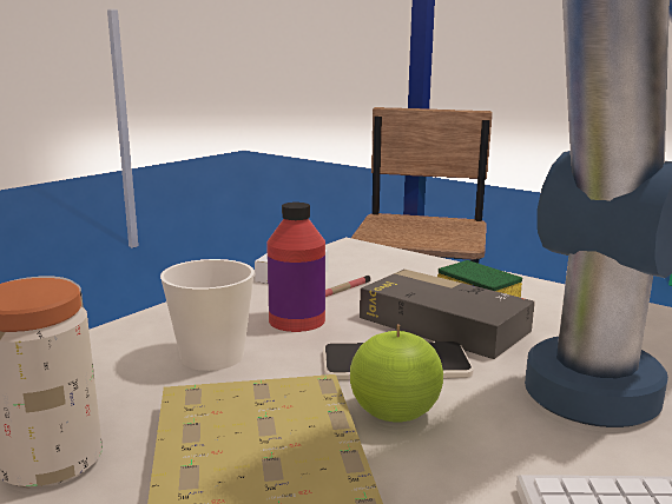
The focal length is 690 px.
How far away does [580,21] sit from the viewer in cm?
47.5

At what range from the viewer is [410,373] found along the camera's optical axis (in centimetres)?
54.1

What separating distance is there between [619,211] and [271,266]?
36.4cm

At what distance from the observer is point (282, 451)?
19.64 inches

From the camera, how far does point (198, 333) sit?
64.6cm

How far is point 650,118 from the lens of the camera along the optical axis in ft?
1.627

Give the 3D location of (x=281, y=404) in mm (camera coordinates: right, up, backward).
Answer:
(-45, -126, -564)

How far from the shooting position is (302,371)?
2.177 ft

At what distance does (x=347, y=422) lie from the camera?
538mm

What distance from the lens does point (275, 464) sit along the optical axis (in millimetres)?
483

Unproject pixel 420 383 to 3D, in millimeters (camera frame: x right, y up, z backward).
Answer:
(67, -104, -543)

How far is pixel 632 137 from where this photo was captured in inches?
19.70

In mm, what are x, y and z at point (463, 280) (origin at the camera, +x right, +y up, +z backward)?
(152, -35, -814)
